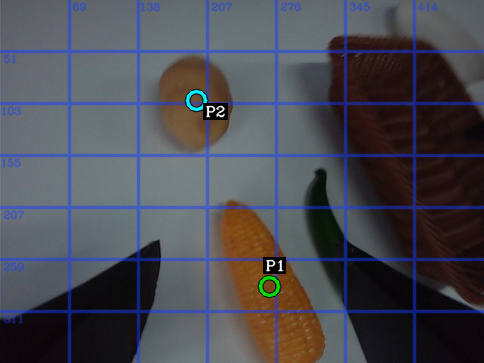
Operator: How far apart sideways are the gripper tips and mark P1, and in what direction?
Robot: 1.5cm to the right
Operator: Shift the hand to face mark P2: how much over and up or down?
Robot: 4.2cm to the left, 3.5cm up
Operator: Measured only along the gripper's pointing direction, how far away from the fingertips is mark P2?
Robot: 17.3cm
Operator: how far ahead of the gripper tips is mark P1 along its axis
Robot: 8.1cm
